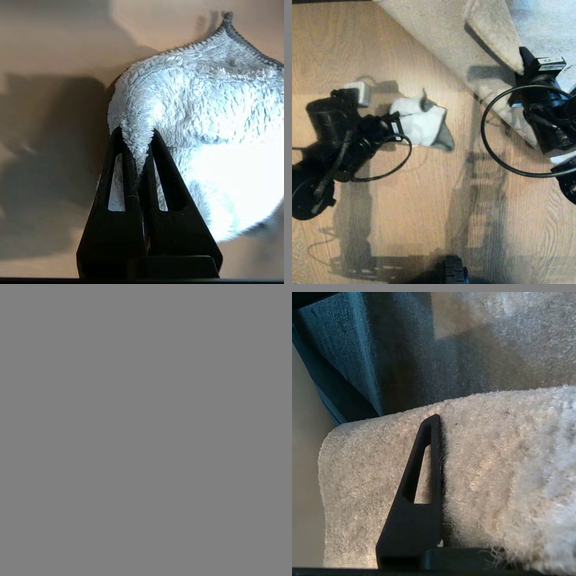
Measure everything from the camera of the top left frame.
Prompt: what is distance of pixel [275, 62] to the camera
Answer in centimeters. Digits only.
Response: 17.5

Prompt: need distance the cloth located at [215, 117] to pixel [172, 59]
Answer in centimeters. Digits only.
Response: 4.3

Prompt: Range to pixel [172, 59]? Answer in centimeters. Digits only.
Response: 15.5

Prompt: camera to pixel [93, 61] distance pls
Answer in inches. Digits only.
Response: 5.7

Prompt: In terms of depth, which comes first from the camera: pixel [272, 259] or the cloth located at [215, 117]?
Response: cloth located at [215, 117]

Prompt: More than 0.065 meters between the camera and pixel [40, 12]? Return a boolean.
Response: True

